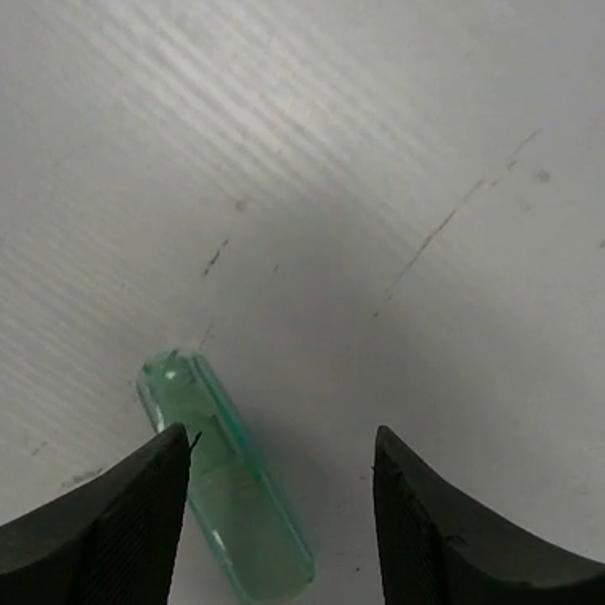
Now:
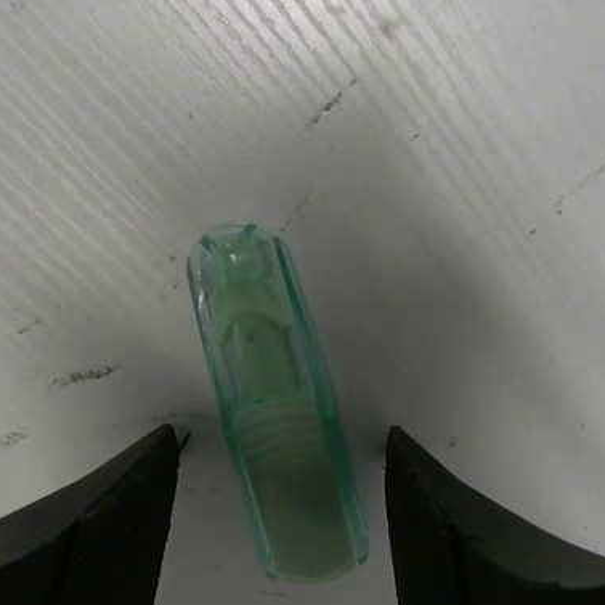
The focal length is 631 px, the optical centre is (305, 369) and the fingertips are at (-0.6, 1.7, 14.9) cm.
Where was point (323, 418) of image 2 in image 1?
[257, 476]
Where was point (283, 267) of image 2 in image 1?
[201, 374]
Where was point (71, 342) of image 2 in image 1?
[69, 454]
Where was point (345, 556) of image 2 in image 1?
[298, 578]
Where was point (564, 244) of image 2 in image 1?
[399, 319]
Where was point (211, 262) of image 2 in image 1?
[152, 381]
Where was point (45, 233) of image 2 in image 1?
[38, 381]
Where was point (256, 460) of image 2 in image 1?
[215, 517]
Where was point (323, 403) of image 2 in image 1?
[254, 465]
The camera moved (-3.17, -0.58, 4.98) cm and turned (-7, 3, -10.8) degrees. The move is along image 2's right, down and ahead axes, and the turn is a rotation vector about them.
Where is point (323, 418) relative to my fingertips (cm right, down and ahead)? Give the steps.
Match in image 1: (257, 476)
Lens distortion: small
Corrected for the turn = (257, 476) rotated by (7, -3, 10.8) degrees = (213, 385)
Disparity in x = 213 - 323 = -110 px
Pixels from centre = 213 - 305 = -92 px
Depth = (focal length · move right - pixels from centre · move ahead) / disparity = (631 · (-3.17) - (-92) · 4.98) / (-110) = (-2000.27 - (-458.16)) / (-110) = -1542.11 / (-110) = 14.0 cm
Right of the camera = (x - centre x) · depth / focal length = (323 - 305) · 14.0 / 631 = 0.4 cm
Down from the camera = (y - centre y) · depth / focal length = (418 - 369) · 14.0 / 631 = 1.1 cm
Offset = (right, down, depth) - fingertips = (0.4, 1.1, 14.0) - (-0.6, 1.7, 14.9) = (1.0, -0.6, -0.9) cm
Would the fingertips close on that exact spot? maybe
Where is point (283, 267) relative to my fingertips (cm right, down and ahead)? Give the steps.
Match in image 1: (201, 374)
Lens distortion: small
Corrected for the turn = (201, 374) rotated by (7, -3, 10.8) degrees = (174, 274)
Disparity in x = 174 - 283 = -109 px
Pixels from centre = 174 - 305 = -131 px
Depth = (focal length · move right - pixels from centre · move ahead) / disparity = (631 · (-3.17) - (-131) · 4.98) / (-109) = (-2000.27 - (-652.38)) / (-109) = -1347.89 / (-109) = 12.4 cm
Right of the camera = (x - centre x) · depth / focal length = (283 - 305) · 12.4 / 631 = -0.4 cm
Down from the camera = (y - centre y) · depth / focal length = (267 - 369) · 12.4 / 631 = -2.0 cm
Offset = (right, down, depth) - fingertips = (-0.4, -2.0, 12.4) - (-0.6, 1.7, 14.9) = (0.2, -3.7, -2.5) cm
Would the fingertips close on that exact spot? no
